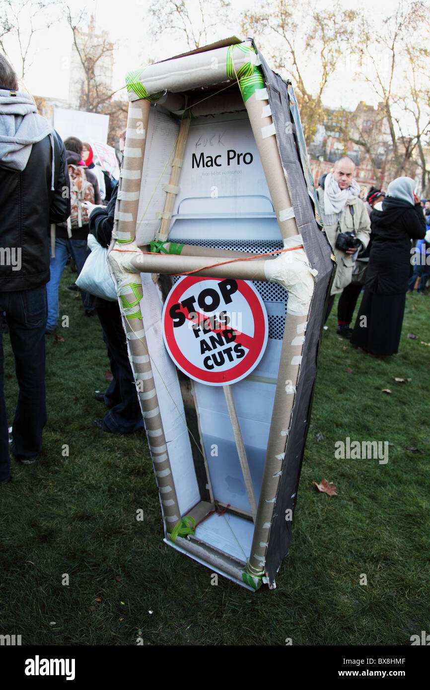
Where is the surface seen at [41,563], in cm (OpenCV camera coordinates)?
(-89, 112, 223)

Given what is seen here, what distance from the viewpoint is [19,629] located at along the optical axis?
1927mm

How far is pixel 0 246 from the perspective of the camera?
2.40m

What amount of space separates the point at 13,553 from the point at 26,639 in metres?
0.48

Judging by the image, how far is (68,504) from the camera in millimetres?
2645

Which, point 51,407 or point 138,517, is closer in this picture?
point 138,517

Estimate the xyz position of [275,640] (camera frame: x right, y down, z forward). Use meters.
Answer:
(0.27, 1.33, 1.96)

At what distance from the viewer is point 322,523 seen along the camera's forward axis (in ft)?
8.68

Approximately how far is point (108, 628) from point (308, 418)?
4.33ft

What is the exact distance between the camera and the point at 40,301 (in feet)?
8.61

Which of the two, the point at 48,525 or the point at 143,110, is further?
the point at 48,525

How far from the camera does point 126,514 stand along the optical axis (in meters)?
2.61

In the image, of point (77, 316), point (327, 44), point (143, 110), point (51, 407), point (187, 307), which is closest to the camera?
point (143, 110)

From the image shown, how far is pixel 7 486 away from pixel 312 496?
196cm

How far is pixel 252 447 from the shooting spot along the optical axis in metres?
2.29

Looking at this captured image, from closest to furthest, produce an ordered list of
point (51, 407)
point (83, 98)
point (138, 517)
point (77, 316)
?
point (138, 517), point (51, 407), point (77, 316), point (83, 98)

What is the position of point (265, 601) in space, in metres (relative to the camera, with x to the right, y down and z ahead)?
(0.25, 1.26, 2.13)

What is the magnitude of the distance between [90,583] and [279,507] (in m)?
1.03

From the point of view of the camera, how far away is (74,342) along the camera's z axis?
16.8 ft

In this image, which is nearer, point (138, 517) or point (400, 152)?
point (138, 517)

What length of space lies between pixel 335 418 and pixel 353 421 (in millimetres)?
166

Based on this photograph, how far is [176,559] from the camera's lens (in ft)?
7.63

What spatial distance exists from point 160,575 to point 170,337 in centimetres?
122
